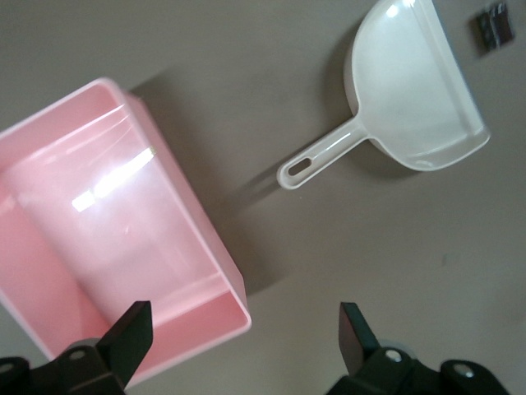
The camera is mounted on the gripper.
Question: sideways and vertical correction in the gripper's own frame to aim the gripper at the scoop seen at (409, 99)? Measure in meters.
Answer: 0.202m right, then 0.175m up.

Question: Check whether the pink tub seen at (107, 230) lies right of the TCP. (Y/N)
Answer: N.

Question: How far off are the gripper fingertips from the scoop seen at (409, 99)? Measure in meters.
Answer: About 0.384m.

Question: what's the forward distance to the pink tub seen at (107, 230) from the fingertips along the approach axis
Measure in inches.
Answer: About 11.1in.

